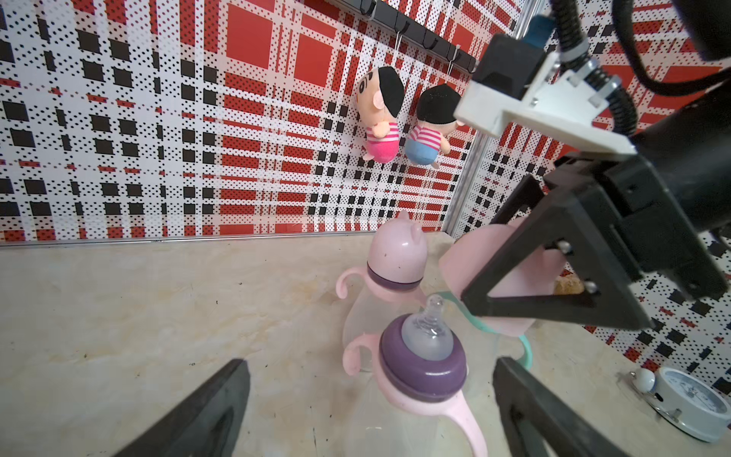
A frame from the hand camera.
Q1. My hand camera: how far up or down to the bottle seen at (x=412, y=392) from my aim? Tell me briefly.
A1. Just 85 millimetres down.

Q2. Would the gripper still be short of the bottle seen at (x=412, y=392) after advancing 34 millimetres in the direction it points?
A2. yes

Q3. Do we move right or left to line up with the bottle seen at (x=412, y=392)? Tell me briefly.
A3. It's right for the bottle seen at (x=412, y=392).

